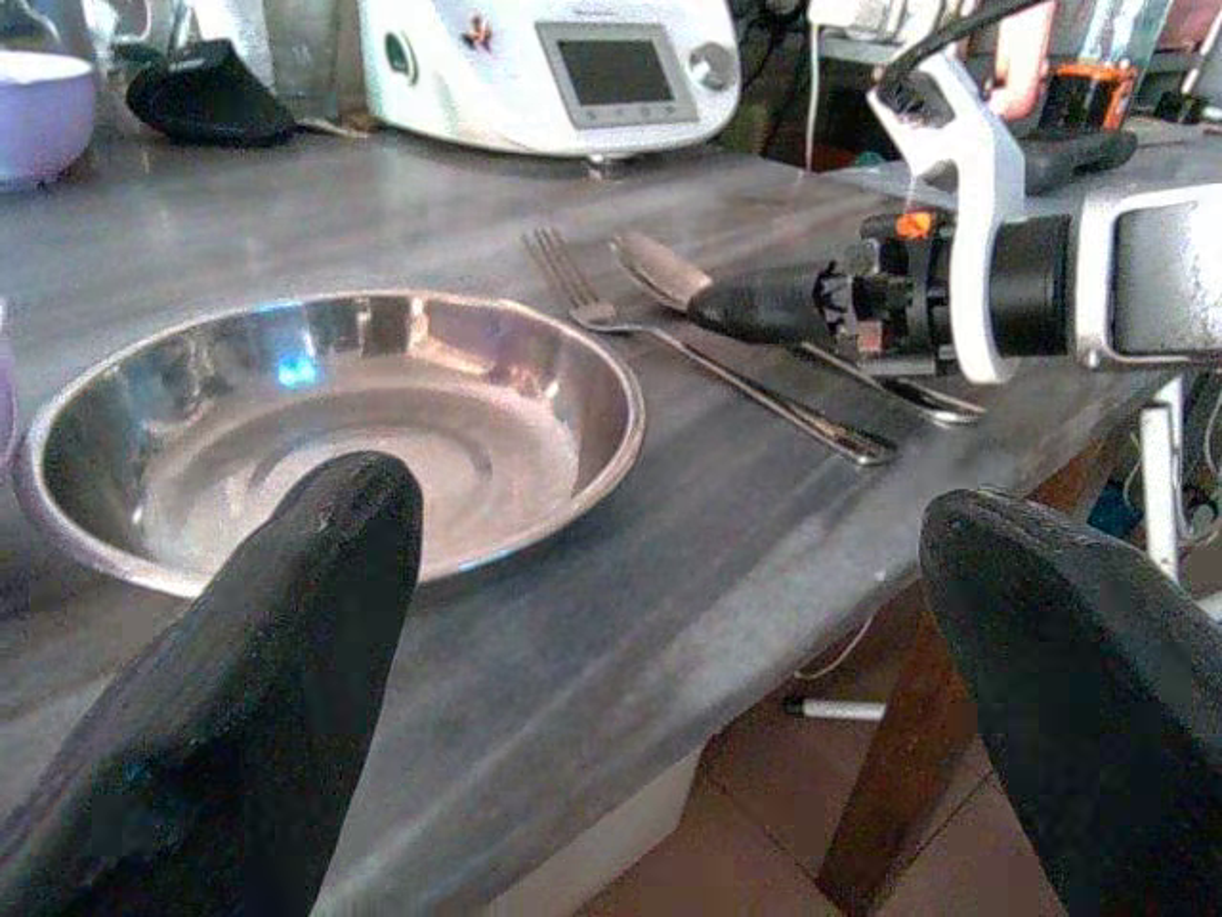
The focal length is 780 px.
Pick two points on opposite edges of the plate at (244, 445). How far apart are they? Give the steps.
Actual size: about 15.9 cm
Edge pixels: (20, 461), (643, 418)
Size in the image = sqrt((643 - 20)^2 + (461 - 418)^2) = 624 px
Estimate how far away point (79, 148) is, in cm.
47.7
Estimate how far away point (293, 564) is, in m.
0.071
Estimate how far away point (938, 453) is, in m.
0.288
